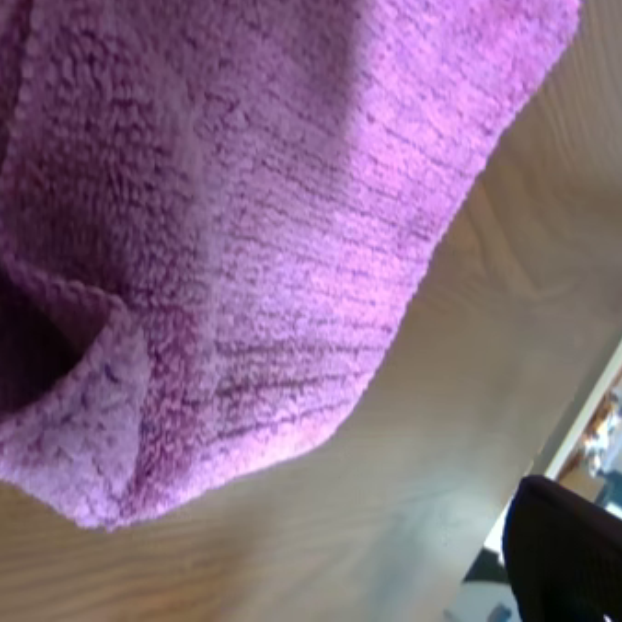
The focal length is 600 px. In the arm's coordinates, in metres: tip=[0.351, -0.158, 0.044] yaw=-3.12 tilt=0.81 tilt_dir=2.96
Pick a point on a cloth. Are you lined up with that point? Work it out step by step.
Cloth: pixel (218, 122)
Where the gripper would land, going straight down: (175, 464)
Gap right in the image ≈ 0.030 m
Gap up in the image ≈ 0.047 m
Image right, in the arm's axes = (cos(yaw), sin(yaw)) = (cos(-3.12), sin(-3.12)) = (-1.000, -0.022)
Image up, in the arm's axes = (-sin(yaw), cos(yaw)) = (0.022, -1.000)
Move = gap right × image right + gap up × image up = 0.030 × (-1.000, -0.022) + 0.047 × (0.022, -1.000) = (-0.029, -0.048) m
New position = tip + move = (0.351, -0.158) + (-0.029, -0.048) = (0.322, -0.206) m
Distance to move = √((-0.029)² + (-0.048)²) = 0.056 m
Lined up (within 0.02 m)? 0.056 ≥ 0.02, so no
